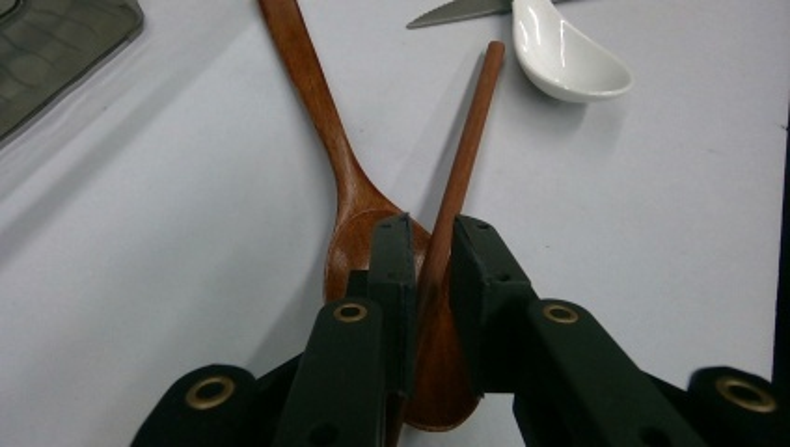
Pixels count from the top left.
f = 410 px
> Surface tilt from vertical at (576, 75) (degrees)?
77
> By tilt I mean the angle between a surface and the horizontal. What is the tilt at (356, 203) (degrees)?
6
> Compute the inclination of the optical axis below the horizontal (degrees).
65
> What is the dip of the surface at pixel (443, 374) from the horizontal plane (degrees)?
8
